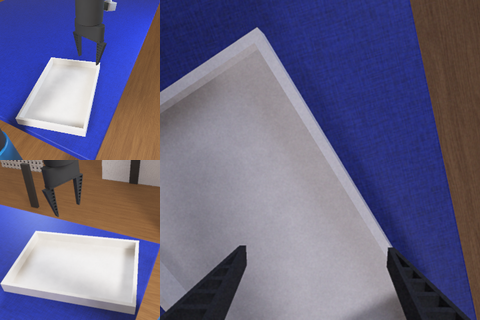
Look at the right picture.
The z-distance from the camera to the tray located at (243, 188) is 27 centimetres.
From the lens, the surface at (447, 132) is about 112 centimetres away.
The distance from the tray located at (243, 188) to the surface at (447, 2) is 106 centimetres.
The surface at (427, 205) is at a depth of 28 centimetres.
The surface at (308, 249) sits 29 centimetres from the camera.
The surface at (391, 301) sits 30 centimetres from the camera.
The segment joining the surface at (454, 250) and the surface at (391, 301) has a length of 8 centimetres.
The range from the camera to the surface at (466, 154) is 114 centimetres.
